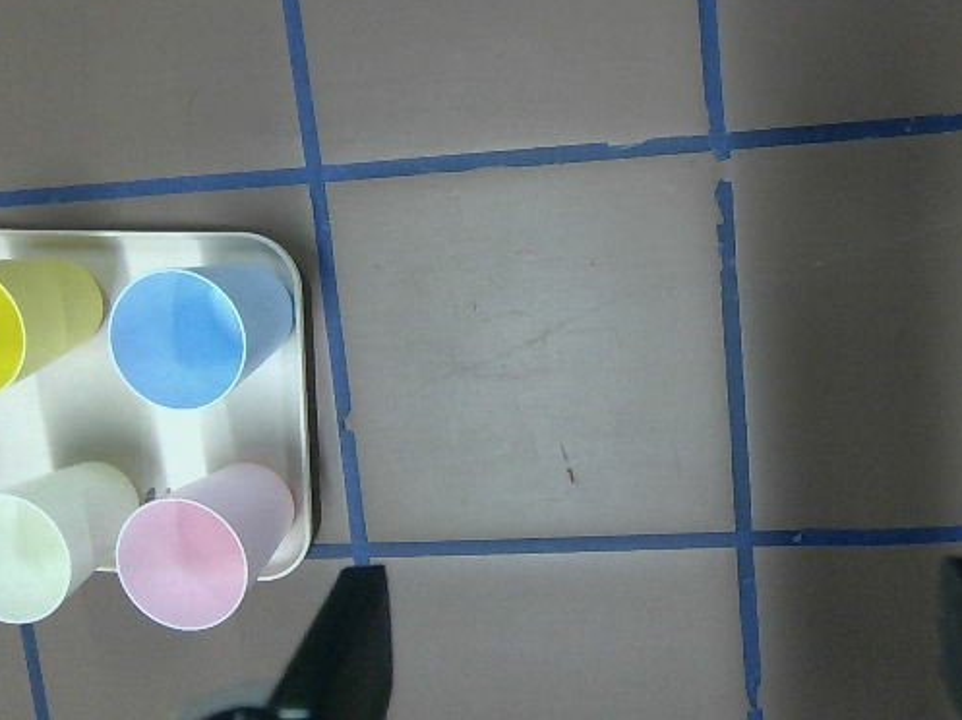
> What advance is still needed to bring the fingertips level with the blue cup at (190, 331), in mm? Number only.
362
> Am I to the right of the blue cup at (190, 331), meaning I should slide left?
yep
